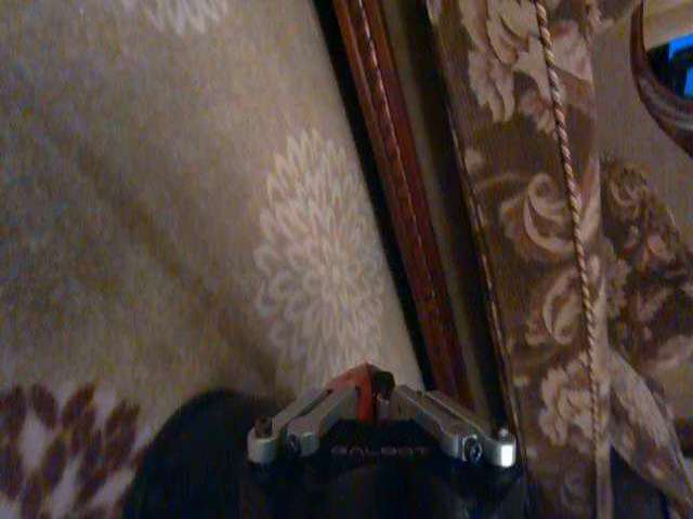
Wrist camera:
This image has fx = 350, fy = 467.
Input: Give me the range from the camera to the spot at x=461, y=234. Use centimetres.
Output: It's roughly 76.5 cm from the lens.
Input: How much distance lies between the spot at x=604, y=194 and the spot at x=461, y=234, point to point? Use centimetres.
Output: roughly 72.9 cm
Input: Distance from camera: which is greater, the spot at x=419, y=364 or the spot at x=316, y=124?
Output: the spot at x=419, y=364
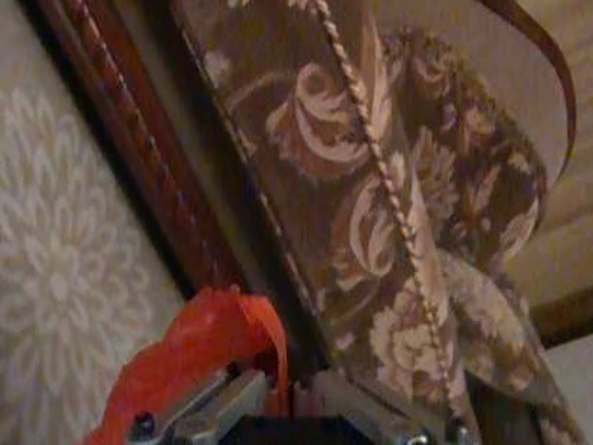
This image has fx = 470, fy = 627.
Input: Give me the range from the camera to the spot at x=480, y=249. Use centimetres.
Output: It's roughly 156.9 cm from the lens.
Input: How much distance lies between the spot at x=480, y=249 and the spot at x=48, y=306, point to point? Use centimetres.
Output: roughly 134.4 cm
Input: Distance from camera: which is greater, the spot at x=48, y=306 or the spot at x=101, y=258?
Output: the spot at x=101, y=258
